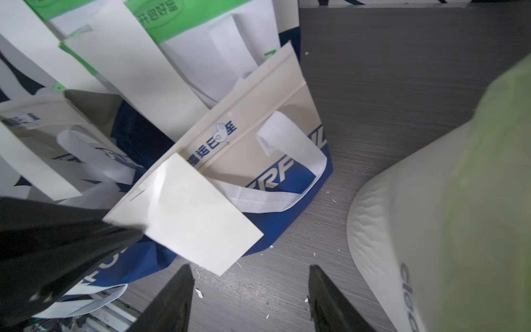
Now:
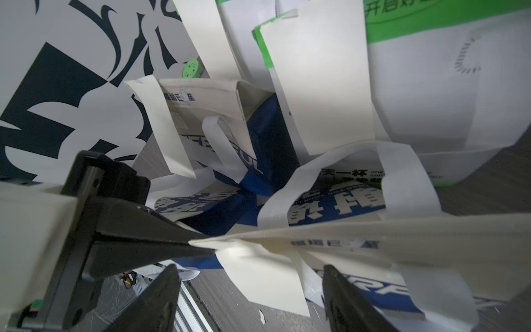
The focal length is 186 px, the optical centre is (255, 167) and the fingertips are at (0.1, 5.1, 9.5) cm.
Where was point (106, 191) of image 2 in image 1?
out of view
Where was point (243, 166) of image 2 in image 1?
[125, 167]
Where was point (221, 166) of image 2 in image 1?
[105, 175]
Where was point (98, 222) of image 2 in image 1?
out of view
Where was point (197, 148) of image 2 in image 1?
[78, 167]
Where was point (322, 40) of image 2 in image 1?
[123, 45]
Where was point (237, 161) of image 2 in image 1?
[117, 164]
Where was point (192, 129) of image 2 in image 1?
[58, 148]
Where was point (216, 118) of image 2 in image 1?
[68, 130]
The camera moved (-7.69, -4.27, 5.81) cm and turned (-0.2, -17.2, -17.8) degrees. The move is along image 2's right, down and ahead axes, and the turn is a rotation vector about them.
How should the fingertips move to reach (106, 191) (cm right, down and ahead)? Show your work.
In image 1: out of view, so can't triangulate
Depth ≈ 14.4 cm
Right of the camera = (x - centre x) · depth / focal length = (106 - 255) · 14.4 / 186 = -11.5 cm
Down from the camera = (y - centre y) · depth / focal length = (191 - 167) · 14.4 / 186 = 1.9 cm
From the fingertips = (right, down, depth) - fingertips = (-11.5, 1.9, 14.4) - (0.1, 5.1, 9.5) = (-11.6, -3.2, 4.9) cm
Between the fingers? no
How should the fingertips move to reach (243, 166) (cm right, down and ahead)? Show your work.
In image 1: (125, 167)
Lens distortion: small
Corrected for the turn = (125, 167) rotated by (0.2, 17.2, 17.8) degrees = (200, 140)
Shift in x = 200 - 243 = -43 px
Pixels from centre = 200 - 255 = -55 px
Depth = (focal length · move right - pixels from centre · move ahead) / shift = (186 · (-7.69) - (-55) · 5.81) / (-43) = (-1430.34 - (-319.55)) / (-43) = -1110.79 / (-43) = 25.8 cm
Right of the camera = (x - centre x) · depth / focal length = (243 - 255) · 25.8 / 186 = -1.7 cm
Down from the camera = (y - centre y) · depth / focal length = (166 - 167) · 25.8 / 186 = -0.1 cm
From the fingertips = (right, down, depth) - fingertips = (-1.7, -0.1, 25.8) - (0.1, 5.1, 9.5) = (-1.8, -5.2, 16.3) cm
Between the fingers? no
